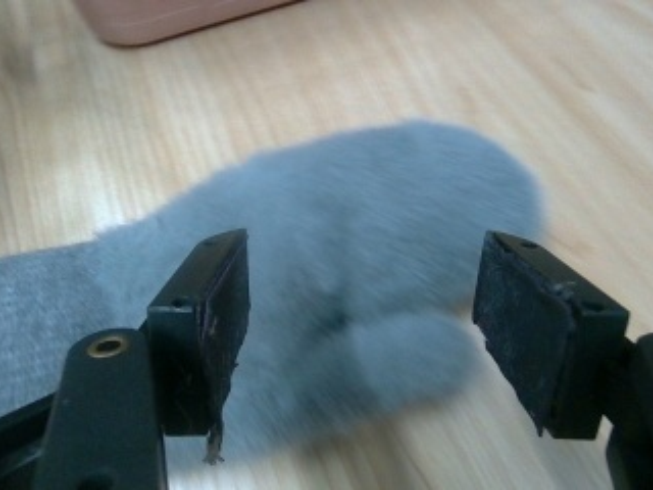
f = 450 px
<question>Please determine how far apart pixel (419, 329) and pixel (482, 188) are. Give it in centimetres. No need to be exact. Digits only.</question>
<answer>5</answer>
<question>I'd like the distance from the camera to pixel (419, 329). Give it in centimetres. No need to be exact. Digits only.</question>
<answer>15</answer>
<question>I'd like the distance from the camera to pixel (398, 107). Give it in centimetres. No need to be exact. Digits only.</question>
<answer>22</answer>
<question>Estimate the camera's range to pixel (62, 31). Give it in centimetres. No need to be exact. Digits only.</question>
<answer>24</answer>
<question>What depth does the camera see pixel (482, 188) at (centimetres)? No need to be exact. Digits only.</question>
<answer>16</answer>
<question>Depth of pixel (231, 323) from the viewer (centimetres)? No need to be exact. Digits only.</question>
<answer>9</answer>
